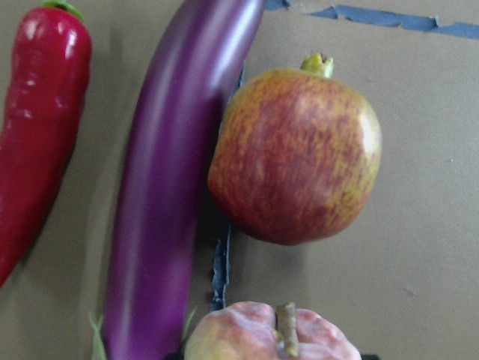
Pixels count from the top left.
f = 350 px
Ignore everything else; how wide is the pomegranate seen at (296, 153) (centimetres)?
Looks like 7.3 cm.
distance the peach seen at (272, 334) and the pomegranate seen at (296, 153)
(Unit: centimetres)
6.7 cm
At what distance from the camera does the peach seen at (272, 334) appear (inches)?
5.0 in or so.
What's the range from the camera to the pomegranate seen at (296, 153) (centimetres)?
About 12.3 cm.
